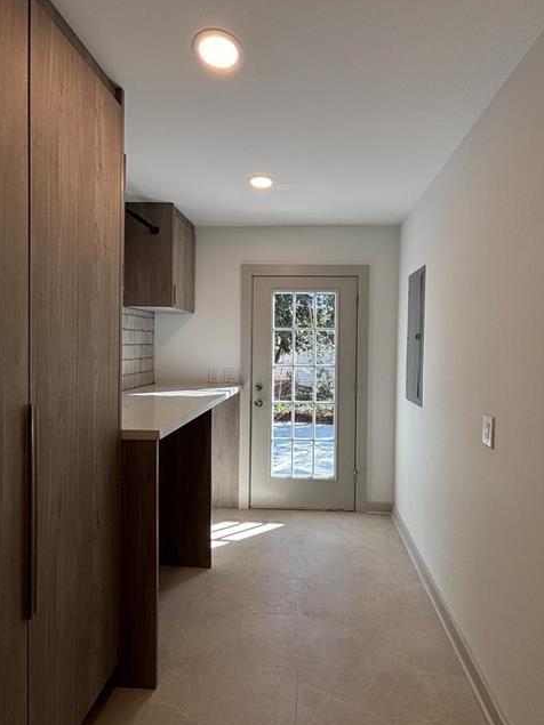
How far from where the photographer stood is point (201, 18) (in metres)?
1.34

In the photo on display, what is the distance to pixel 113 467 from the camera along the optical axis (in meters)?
1.72

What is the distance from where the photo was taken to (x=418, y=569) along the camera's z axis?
8.89 ft

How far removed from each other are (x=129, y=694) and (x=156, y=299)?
2.17 meters

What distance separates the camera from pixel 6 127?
42.5 inches

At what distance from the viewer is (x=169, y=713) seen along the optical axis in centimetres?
169

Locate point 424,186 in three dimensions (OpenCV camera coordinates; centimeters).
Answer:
(89, -103, 267)

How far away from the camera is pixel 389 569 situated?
2.76m

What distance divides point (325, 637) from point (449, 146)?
231 cm

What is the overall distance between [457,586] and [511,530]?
0.68 metres

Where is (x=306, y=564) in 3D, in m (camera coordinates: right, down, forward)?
(0.21, 1.21, 2.82)

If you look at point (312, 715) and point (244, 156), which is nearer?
point (312, 715)

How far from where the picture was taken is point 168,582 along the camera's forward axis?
2.63 m

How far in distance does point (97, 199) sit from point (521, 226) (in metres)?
1.37

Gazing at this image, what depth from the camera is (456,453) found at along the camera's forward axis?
2.06 m

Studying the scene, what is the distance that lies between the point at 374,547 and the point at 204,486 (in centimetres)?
121

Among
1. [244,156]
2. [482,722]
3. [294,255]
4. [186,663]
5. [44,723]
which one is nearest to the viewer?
[44,723]

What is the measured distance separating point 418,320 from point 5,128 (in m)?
2.39

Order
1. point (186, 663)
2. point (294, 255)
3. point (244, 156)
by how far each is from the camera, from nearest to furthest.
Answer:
point (186, 663) < point (244, 156) < point (294, 255)

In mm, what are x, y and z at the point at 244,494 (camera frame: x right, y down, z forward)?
(-220, 1061, 3777)

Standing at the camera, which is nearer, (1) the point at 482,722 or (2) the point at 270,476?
(1) the point at 482,722

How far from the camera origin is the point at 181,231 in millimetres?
3351
